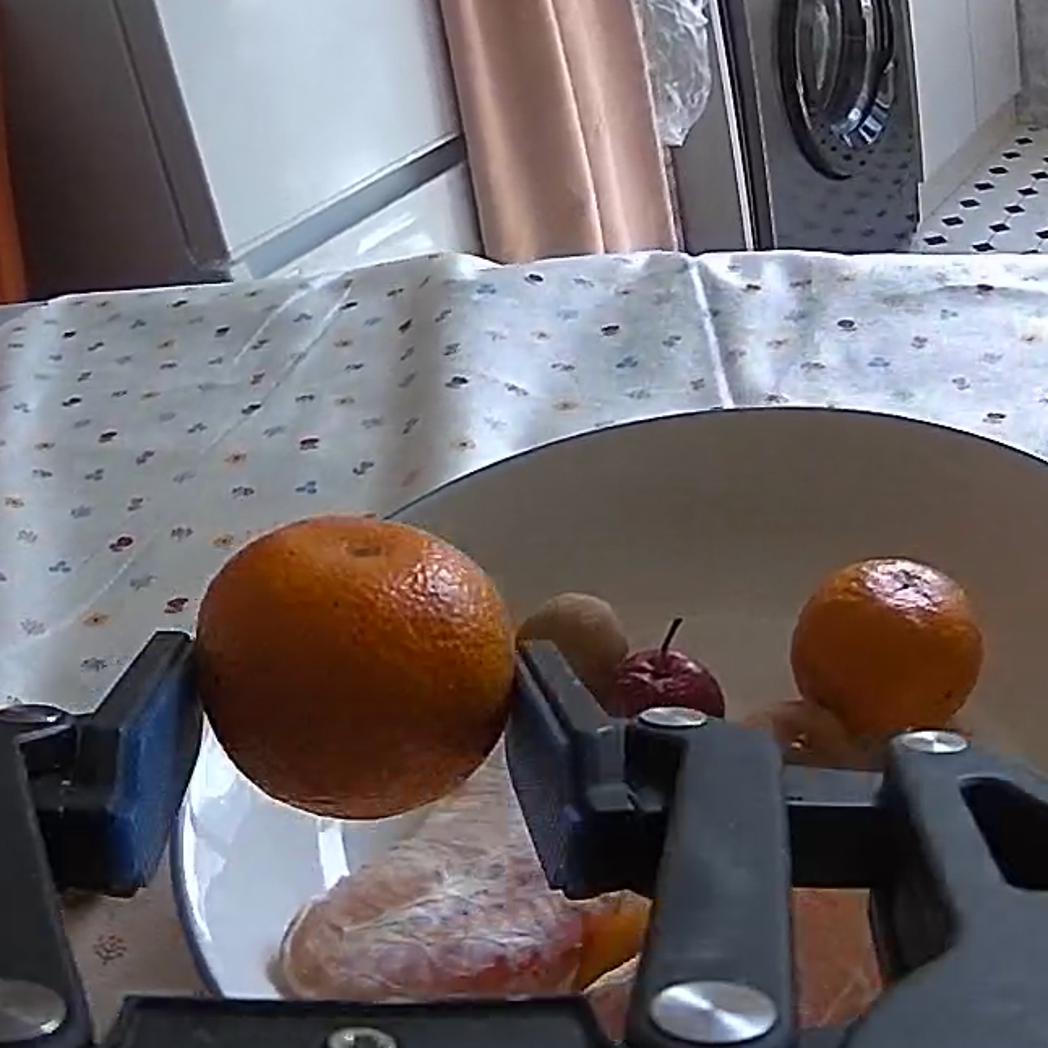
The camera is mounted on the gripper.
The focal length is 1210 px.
need width of the large orange @ x=356, y=644
Answer in inches.
Answer:
1.3 inches
Work out how far the washing machine @ x=807, y=138 is from the large orange @ x=356, y=644. Answer in inches.
Answer:
68.4 inches
Need the closer of the washing machine @ x=807, y=138 and the white bowl @ x=708, y=519 to the camera.
Answer:
the white bowl
